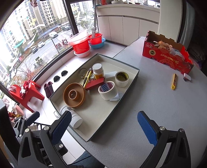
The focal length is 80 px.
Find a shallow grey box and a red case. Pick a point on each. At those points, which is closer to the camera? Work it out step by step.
Shallow grey box: at (103, 112), depth ≈ 23.0 cm
Red case: at (94, 83), depth ≈ 25.4 cm
Depths: 23.0 < 25.4
Answer: shallow grey box
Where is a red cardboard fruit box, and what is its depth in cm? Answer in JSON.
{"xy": [166, 54], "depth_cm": 25.8}
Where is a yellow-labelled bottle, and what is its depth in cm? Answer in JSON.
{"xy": [98, 71], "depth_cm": 24.6}
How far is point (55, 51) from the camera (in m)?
1.162
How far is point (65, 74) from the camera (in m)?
0.868
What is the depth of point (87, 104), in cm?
24.8
